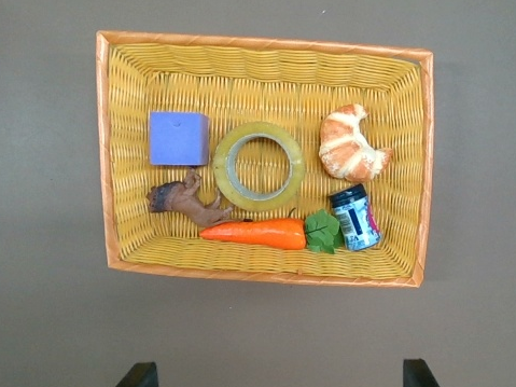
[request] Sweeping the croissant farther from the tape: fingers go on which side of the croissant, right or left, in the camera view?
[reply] left
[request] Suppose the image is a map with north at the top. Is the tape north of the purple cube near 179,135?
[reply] no
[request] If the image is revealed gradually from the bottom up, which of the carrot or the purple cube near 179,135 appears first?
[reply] the carrot
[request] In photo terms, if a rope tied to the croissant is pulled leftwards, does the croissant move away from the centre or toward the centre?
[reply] toward the centre
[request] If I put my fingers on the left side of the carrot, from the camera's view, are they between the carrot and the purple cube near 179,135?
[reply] yes
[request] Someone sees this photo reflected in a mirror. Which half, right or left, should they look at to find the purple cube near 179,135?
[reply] right
